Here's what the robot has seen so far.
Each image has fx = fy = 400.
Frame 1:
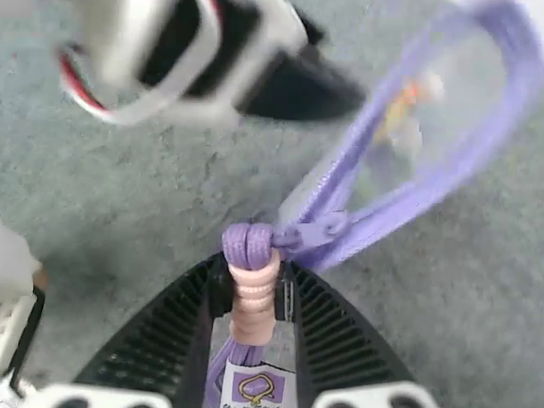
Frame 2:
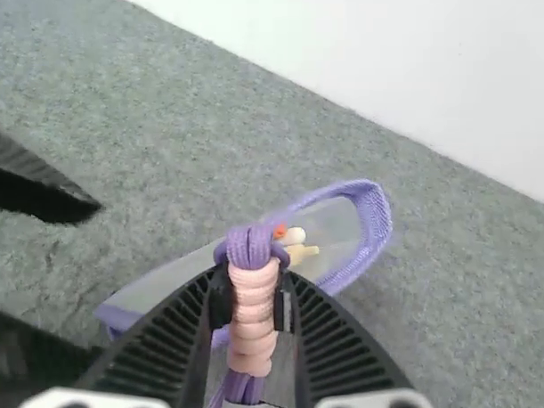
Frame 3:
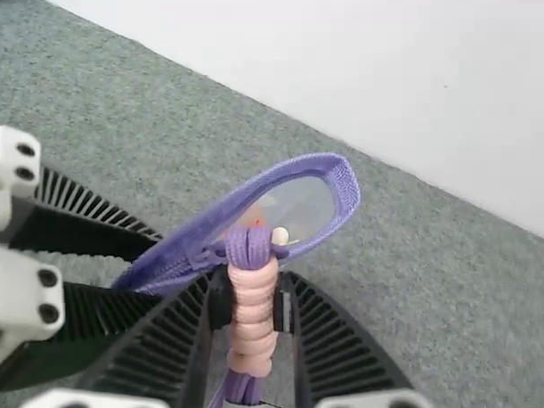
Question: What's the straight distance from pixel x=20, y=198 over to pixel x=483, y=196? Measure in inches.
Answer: 21.3 inches.

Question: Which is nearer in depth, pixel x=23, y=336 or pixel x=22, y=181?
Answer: Pixel x=23, y=336.

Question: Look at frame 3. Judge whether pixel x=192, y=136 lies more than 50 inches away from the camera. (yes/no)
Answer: No.

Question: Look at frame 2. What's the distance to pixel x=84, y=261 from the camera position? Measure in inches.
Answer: 13.1 inches.

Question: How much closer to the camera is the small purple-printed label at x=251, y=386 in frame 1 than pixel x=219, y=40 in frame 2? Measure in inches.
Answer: 16.1 inches.

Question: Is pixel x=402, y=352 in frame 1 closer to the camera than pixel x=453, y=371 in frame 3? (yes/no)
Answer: Yes.

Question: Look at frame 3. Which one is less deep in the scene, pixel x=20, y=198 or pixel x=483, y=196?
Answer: Pixel x=20, y=198.

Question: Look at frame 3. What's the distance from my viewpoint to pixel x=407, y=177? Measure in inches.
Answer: 21.1 inches.

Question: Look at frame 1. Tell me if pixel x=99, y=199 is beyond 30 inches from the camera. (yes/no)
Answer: No.

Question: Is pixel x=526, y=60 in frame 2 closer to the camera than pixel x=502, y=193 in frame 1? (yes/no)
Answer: No.

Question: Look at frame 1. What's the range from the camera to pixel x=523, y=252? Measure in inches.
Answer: 13.5 inches.

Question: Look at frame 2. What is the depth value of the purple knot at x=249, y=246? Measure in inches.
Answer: 4.1 inches.

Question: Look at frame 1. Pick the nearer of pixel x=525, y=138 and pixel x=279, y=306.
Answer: Pixel x=279, y=306.

